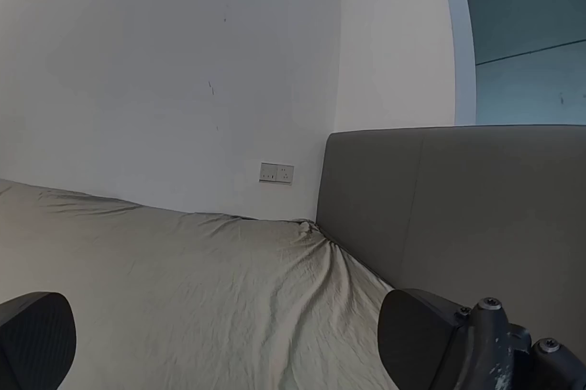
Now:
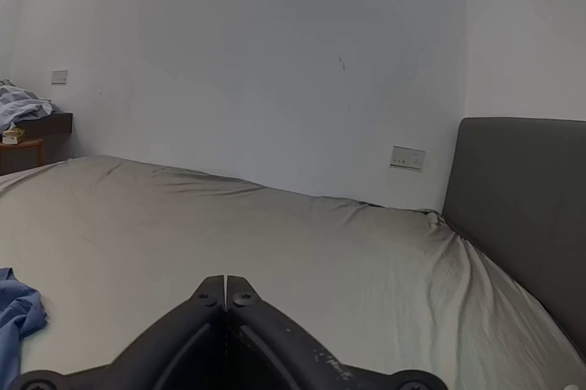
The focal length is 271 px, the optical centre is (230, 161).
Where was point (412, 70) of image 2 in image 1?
[280, 92]
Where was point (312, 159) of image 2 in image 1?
[184, 178]
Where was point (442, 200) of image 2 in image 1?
[315, 209]
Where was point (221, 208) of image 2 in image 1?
[93, 226]
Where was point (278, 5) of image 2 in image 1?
[157, 35]
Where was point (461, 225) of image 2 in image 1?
[331, 231]
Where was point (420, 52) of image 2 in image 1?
[289, 76]
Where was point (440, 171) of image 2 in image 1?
[311, 183]
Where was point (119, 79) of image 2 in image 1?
[11, 103]
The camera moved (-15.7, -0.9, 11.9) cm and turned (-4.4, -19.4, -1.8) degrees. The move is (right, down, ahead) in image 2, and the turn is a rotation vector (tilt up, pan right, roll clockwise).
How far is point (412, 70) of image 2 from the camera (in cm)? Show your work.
Same point in image 1: (280, 92)
Lens distortion: too large to triangulate
Estimated depth ≈ 106.4 cm
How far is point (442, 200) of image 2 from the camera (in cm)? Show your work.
Same point in image 1: (315, 209)
Lens distortion: too large to triangulate
Estimated depth ≈ 109.6 cm
